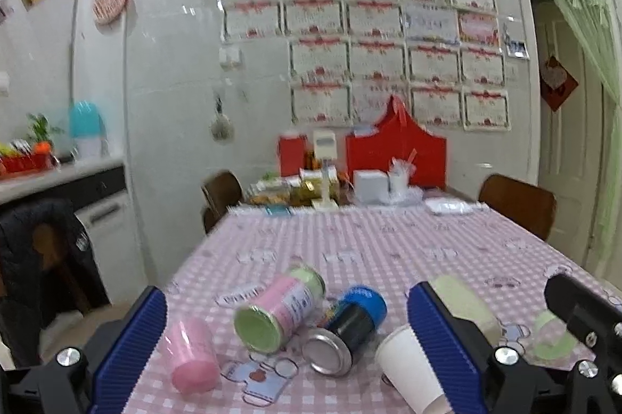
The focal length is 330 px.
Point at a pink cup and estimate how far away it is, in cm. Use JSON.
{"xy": [189, 348], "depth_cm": 30.0}
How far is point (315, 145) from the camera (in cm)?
94.6
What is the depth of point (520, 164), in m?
1.364
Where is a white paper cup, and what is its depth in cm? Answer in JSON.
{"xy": [402, 359], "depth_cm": 27.2}
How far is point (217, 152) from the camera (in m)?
1.485
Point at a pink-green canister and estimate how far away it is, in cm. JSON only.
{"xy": [266, 324], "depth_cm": 35.1}
